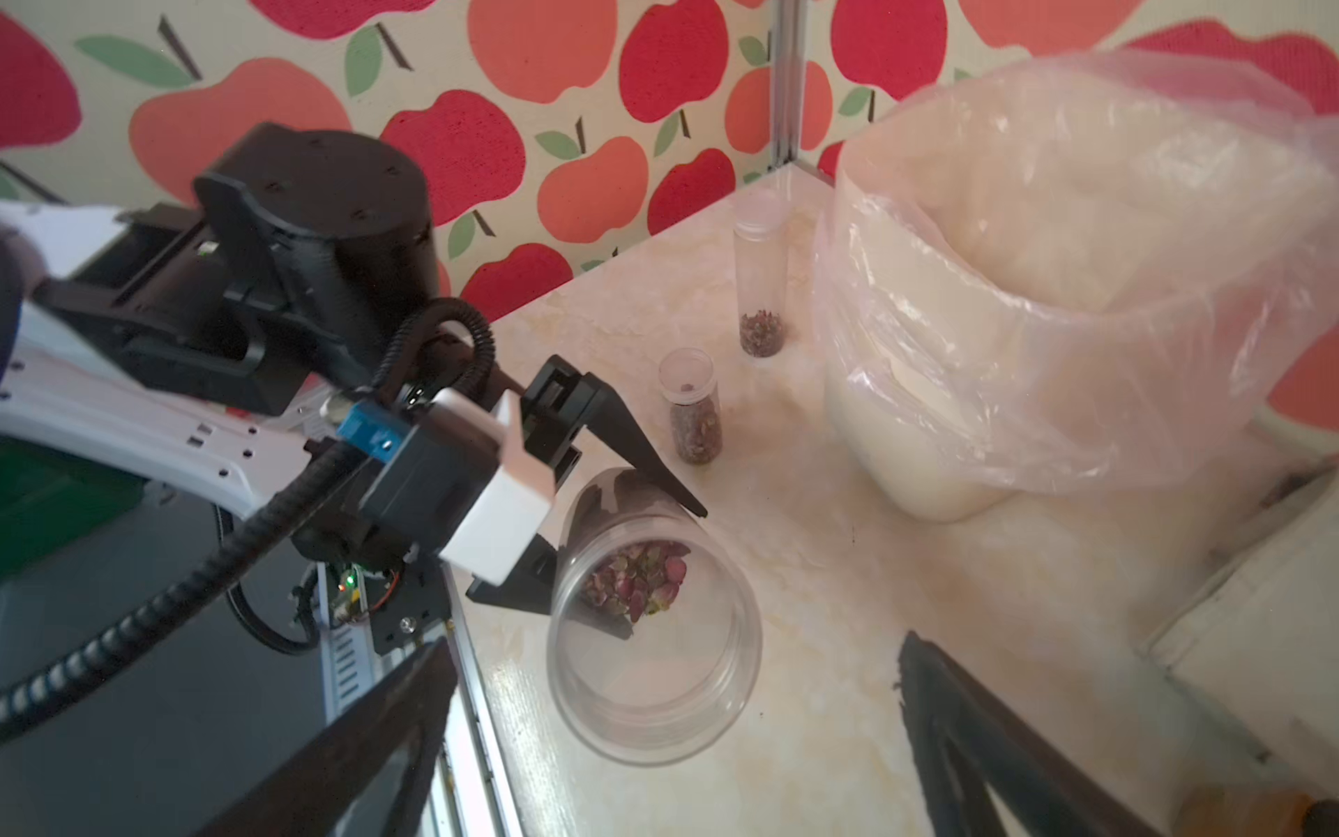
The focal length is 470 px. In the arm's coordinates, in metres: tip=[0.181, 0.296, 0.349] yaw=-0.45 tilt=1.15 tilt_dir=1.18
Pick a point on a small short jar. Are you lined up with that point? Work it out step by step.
Small short jar: at (692, 412)
Spot straight below the gripper: (700, 716)
Gap right in the picture ≈ -0.014 m
Gap up in the picture ≈ 0.251 m
Picture right, in the arm's axes = (cos(yaw), sin(yaw)) = (cos(-0.45), sin(-0.45)) = (0.900, -0.435)
Picture up, in the arm's axes = (-sin(yaw), cos(yaw)) = (0.435, 0.900)
Move = gap right · picture right + gap up · picture up = -0.014 · (0.900, -0.435) + 0.251 · (0.435, 0.900) = (0.097, 0.232) m
New position = tip + move = (0.181, 0.296) + (0.097, 0.232) = (0.278, 0.528) m
Distance to move = √(0.097² + 0.232²) = 0.251 m
Lined up (within 0.02 m)? 0.251 ≥ 0.02, so no
